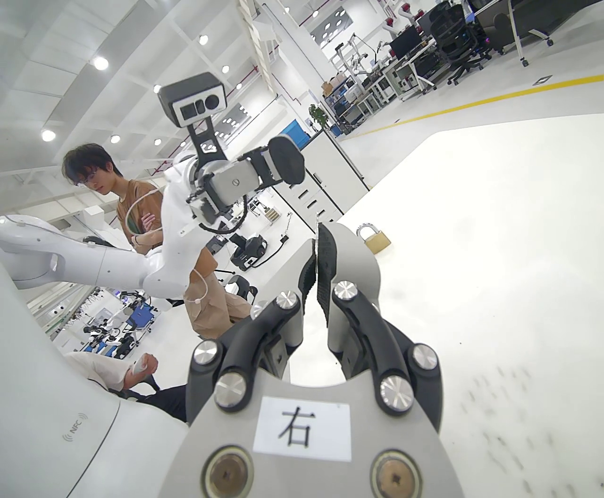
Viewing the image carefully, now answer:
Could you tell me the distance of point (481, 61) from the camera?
3343 millimetres

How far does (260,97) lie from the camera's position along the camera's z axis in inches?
224.61

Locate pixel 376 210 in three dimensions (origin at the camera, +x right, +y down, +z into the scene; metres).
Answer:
(0.180, -0.068, 0.557)

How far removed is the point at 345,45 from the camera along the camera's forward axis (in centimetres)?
525.5

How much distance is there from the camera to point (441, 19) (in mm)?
3268

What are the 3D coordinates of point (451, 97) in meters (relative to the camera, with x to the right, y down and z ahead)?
(2.111, -2.004, 3.095)

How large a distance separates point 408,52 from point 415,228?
5.472 m

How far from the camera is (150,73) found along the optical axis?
3693mm

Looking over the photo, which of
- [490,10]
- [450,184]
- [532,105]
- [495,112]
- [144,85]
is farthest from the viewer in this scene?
[144,85]

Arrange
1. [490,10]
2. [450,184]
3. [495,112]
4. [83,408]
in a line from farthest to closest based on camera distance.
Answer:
[490,10] > [495,112] > [450,184] > [83,408]

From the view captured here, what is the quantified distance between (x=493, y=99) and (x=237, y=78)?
5.536m

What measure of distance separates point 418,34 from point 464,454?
5.867m

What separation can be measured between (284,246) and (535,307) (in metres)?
2.940

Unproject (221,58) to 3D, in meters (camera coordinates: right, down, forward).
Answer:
(-1.839, -3.978, 4.778)

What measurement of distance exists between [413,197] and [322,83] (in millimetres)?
5573

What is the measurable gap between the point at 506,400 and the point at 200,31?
5364 millimetres

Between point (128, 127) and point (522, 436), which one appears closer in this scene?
point (522, 436)

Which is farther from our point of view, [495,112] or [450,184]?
[495,112]

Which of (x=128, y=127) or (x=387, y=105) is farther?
(x=387, y=105)

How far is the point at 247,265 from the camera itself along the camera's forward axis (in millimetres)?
3543

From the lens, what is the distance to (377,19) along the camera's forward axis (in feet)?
16.455

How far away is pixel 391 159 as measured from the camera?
2922mm

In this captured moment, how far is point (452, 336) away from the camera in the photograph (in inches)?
9.00
